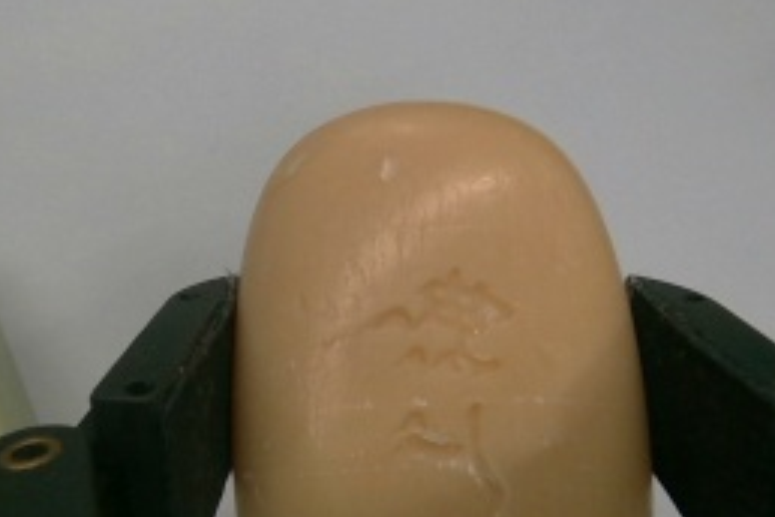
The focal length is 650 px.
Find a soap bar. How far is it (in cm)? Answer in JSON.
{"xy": [446, 464], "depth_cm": 7.3}
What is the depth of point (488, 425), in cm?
7.4
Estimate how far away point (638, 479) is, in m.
0.080
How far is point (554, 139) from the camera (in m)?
0.246
